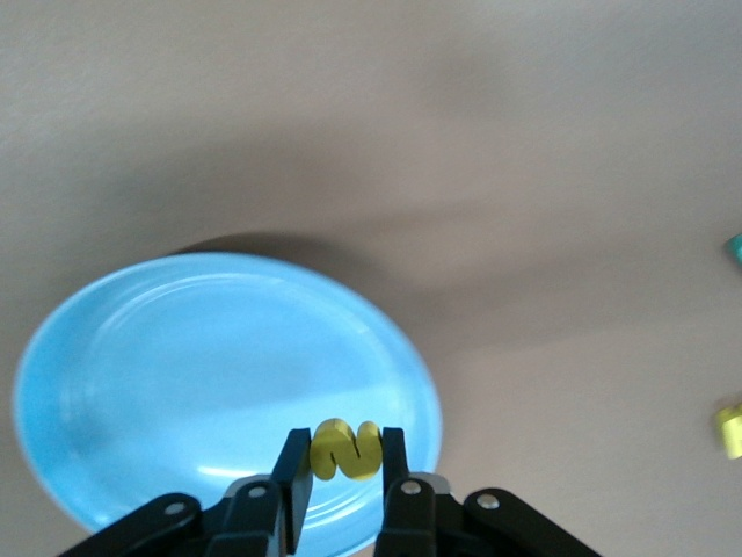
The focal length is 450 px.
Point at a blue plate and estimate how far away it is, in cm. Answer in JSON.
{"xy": [168, 380], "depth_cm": 22.3}
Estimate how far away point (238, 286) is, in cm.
20.2
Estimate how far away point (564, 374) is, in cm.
24.1
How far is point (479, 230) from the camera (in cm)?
20.5
